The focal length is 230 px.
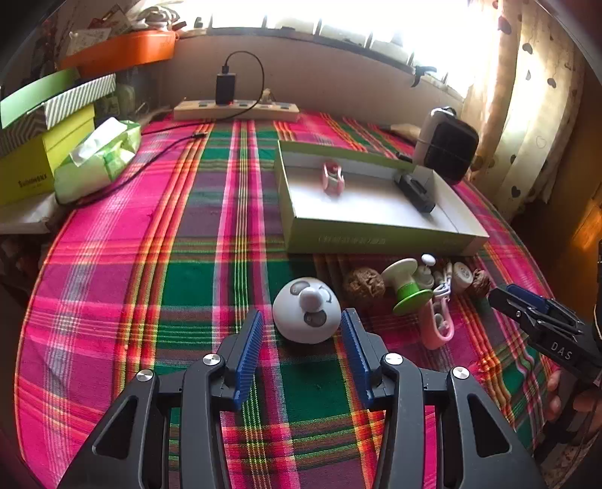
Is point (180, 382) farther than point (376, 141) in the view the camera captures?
No

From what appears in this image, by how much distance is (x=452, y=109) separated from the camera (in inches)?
12.38

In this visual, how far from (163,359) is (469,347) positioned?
0.762 ft

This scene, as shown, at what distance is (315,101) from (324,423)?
25.68 inches

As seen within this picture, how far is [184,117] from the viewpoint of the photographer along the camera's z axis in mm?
355

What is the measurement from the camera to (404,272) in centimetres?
15.8

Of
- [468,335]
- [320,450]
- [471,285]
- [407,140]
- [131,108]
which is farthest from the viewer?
[407,140]

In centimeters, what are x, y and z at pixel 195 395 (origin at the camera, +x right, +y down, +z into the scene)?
(-3.2, 4.3, 5.7)

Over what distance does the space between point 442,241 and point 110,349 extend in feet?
0.944

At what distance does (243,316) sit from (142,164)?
0.246 meters

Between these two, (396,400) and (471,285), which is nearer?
(396,400)

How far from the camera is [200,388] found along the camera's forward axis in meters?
0.060

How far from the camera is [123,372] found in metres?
0.095

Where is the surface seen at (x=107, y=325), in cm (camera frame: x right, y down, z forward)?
(-12.9, 4.7, 11.0)

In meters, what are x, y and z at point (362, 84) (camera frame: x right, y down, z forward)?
(0.167, -0.463, 0.487)

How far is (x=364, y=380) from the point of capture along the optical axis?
7.1 cm

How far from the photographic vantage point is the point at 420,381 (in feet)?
0.202

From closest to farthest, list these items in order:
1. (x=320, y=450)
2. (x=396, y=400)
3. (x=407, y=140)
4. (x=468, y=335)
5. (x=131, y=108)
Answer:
(x=396, y=400) → (x=320, y=450) → (x=468, y=335) → (x=131, y=108) → (x=407, y=140)

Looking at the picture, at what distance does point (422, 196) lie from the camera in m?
0.263

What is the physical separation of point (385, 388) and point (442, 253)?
201mm

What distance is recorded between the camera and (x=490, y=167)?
24.88 inches

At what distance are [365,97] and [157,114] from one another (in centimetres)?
53.5

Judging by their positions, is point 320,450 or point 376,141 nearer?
point 320,450
